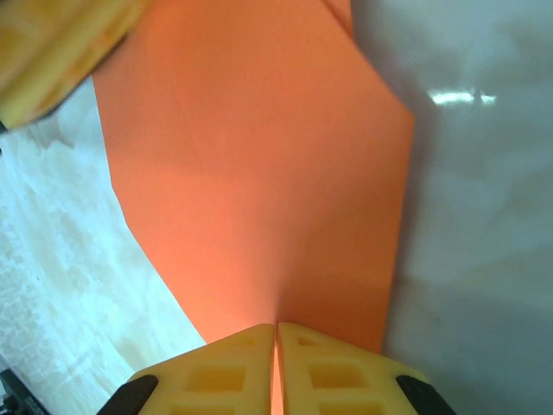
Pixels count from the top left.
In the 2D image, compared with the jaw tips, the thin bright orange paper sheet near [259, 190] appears higher.
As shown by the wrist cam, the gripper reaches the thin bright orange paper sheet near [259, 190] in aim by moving up.
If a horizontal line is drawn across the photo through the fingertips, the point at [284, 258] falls above it.
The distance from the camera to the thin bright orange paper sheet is 83 mm.
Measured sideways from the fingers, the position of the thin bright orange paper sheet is 5 mm left.
